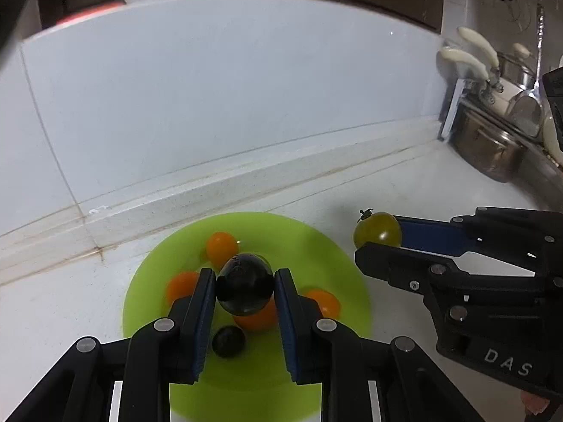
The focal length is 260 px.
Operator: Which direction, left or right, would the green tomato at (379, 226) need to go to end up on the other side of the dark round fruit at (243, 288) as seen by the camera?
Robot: left
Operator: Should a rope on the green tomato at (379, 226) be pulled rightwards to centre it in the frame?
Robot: no
